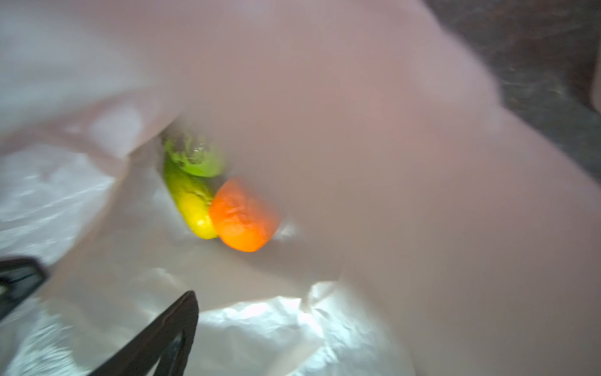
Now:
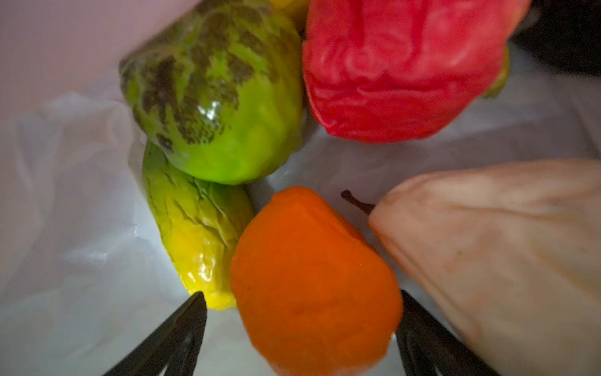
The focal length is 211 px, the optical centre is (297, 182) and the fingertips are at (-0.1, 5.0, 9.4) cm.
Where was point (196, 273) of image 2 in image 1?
[193, 216]
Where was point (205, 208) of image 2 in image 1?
[196, 186]
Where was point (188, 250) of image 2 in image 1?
[189, 206]
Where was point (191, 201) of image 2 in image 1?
[190, 184]
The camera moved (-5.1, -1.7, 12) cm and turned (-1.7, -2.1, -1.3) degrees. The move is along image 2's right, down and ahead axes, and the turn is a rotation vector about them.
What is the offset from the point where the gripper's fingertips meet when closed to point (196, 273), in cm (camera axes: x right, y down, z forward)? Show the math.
Same point in image 1: (193, 216)
Lens distortion: small
Without the rotation = (193, 216) rotated by (1.7, 2.1, 1.3) degrees = (202, 207)
Parallax in y = 207 − 273 = -66 px
Pixels from centre = 207 − 182 = 25 px
Depth = (focal length × move down − pixels from centre × move ahead) / parallax = (211 × (-1.7) − 25 × 12) / (-66) = (-358.7 − 300) / (-66) = -658.7 / (-66) = 10.0 cm
Right of the camera ≈ -4.8 cm
Down from the camera ≈ 4.0 cm
Offset = (right, down, depth) − fingertips = (-4.8, 4.0, 10.0) − (-0.1, 5.0, 9.4) = (-4.7, -1.0, 0.6) cm
Between the fingers? maybe
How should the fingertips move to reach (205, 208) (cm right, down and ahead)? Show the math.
Same point in image 1: (196, 186)
Lens distortion: small
Without the rotation = (196, 186) rotated by (1.7, 2.1, 1.3) degrees = (205, 178)
Parallax in y = 178 − 208 = -30 px
Pixels from centre = 178 − 182 = -4 px
Depth = (focal length × move down − pixels from centre × move ahead) / parallax = (211 × (-1.7) − (-4) × 12) / (-30) = (-358.7 − (-48)) / (-30) = -310.7 / (-30) = 10.4 cm
Right of the camera = (x − centre x) × depth / focal length = (205 − 297) × 10.4 / 211 = -4.5 cm
Down from the camera = (y − centre y) × depth / focal length = (208 − 182) × 10.4 / 211 = 1.3 cm
Offset = (right, down, depth) − fingertips = (-4.5, 1.3, 10.4) − (-0.1, 5.0, 9.4) = (-4.4, -3.7, 1.0) cm
Between the fingers? no
